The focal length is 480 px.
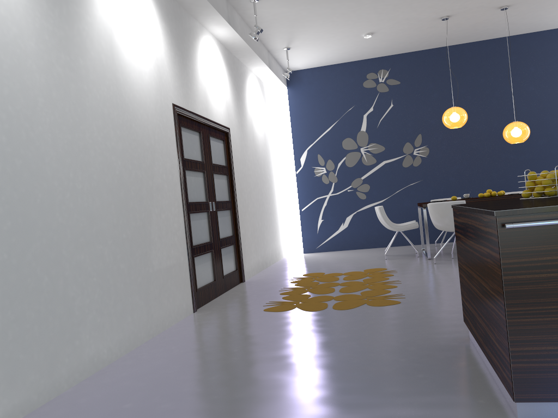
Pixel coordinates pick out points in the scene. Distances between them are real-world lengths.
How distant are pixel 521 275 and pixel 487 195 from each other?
18.2 feet

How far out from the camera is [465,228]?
2695mm

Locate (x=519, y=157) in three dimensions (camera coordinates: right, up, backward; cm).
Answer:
(418, 90, -841)

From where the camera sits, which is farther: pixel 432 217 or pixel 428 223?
pixel 428 223

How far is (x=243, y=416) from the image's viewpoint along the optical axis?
88.6 inches

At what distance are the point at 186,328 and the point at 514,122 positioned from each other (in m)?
5.51

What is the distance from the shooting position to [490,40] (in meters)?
8.45

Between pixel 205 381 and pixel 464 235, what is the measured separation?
1699mm

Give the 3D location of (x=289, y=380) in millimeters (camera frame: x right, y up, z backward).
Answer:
(58, -941, -2653)

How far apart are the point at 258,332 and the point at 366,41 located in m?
5.80

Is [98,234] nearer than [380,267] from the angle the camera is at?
Yes

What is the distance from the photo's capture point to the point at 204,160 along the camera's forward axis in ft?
17.9

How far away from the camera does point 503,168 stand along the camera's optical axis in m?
8.47

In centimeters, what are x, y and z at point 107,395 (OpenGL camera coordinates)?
(-96, -104, -269)

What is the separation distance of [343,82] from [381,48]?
955 millimetres

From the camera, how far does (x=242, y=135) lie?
7.03m

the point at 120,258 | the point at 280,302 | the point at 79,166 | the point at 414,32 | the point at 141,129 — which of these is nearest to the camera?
the point at 79,166

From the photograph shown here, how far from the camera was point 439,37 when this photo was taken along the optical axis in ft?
26.5

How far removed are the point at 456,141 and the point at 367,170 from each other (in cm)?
164

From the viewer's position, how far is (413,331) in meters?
3.34

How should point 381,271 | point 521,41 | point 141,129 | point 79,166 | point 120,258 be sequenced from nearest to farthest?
1. point 79,166
2. point 120,258
3. point 141,129
4. point 381,271
5. point 521,41

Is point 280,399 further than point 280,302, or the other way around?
point 280,302

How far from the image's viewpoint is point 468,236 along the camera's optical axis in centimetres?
263
